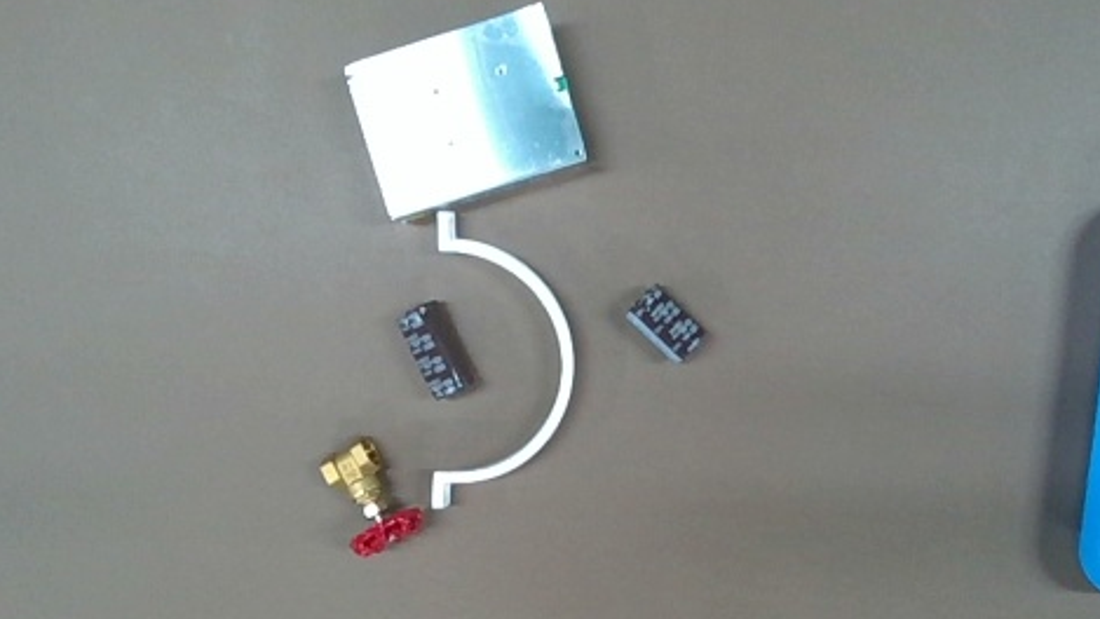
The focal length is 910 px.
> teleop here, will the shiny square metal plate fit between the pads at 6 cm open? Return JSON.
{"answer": false}
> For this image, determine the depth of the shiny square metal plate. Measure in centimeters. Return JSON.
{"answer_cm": 56.2}
